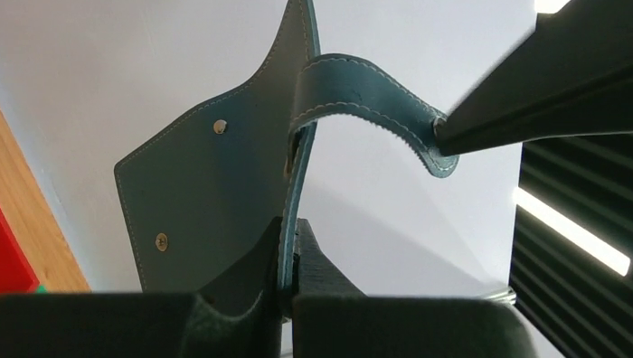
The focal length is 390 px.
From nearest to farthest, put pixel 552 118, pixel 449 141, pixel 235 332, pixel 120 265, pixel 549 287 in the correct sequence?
pixel 235 332, pixel 552 118, pixel 449 141, pixel 120 265, pixel 549 287

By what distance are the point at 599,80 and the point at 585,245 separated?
3.283 meters

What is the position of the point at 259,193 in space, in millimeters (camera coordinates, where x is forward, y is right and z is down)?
(145, -22, 5)

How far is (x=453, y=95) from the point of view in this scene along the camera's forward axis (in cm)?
75.9

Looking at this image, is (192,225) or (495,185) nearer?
(192,225)

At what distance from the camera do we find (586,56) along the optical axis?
6.4 cm

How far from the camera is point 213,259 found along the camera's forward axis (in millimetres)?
162

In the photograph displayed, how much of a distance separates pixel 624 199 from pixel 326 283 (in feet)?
10.581

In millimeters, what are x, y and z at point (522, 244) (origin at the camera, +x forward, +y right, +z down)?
(2894, 1514, 483)

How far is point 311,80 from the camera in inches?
4.06

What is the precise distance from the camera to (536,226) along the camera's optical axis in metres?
2.852

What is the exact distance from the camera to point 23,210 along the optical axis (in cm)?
56.3

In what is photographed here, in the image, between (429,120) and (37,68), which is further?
(37,68)

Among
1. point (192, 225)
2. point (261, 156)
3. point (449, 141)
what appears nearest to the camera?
point (449, 141)

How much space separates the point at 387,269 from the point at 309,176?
31.9 cm

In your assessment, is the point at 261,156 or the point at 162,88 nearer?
the point at 261,156

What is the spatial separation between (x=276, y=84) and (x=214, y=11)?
529mm

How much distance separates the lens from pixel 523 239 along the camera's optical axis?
2878mm

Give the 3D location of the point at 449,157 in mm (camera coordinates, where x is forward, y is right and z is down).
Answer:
(105, 36, -6)

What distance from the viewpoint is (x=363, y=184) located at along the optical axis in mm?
791

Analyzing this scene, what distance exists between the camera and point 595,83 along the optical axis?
0.063 meters

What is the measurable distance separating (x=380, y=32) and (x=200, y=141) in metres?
0.585

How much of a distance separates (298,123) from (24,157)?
0.674 meters
